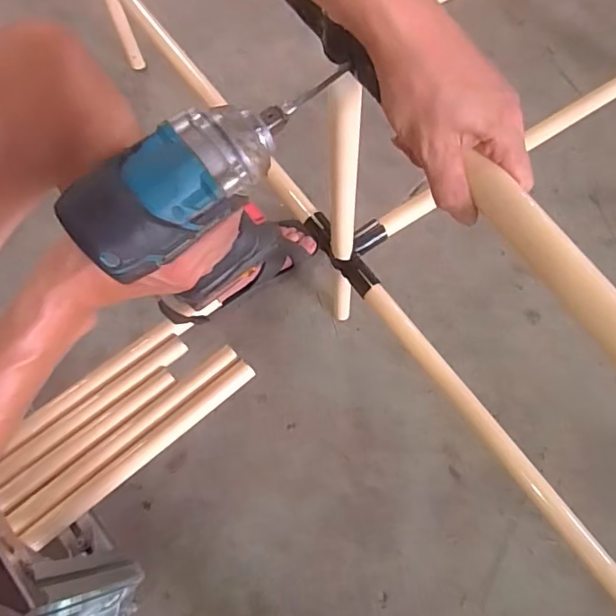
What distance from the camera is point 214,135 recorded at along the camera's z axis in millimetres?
316

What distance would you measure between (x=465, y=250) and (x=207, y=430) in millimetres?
540

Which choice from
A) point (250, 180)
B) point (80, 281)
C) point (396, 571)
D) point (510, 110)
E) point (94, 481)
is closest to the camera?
point (510, 110)

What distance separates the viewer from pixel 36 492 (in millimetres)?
642

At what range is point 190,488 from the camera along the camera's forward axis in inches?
31.24

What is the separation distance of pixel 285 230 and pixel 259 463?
39.4 centimetres

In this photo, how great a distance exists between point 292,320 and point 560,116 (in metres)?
0.52

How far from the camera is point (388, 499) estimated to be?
782 mm

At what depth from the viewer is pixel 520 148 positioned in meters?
0.30

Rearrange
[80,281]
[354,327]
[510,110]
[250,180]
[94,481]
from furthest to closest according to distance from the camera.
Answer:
[354,327] → [94,481] → [80,281] → [250,180] → [510,110]

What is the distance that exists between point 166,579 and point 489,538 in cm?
47.7

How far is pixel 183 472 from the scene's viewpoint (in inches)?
31.64

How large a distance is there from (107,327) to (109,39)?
0.68 meters

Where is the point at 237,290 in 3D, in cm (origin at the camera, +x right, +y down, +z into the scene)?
(-11.1, -2.7, 86.1)

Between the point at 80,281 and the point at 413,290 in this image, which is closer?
the point at 80,281

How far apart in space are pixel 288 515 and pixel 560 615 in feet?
1.37

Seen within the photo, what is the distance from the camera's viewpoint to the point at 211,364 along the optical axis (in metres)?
0.69

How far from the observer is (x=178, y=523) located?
0.78 m

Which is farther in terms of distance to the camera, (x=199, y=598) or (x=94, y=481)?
(x=199, y=598)

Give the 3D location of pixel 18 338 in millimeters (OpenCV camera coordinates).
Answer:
(-183, 20, 351)

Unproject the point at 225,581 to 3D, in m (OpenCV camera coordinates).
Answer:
(-0.117, 0.400, 0.757)

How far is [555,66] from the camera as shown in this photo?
3.619 feet

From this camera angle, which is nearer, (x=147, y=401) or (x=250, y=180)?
(x=250, y=180)
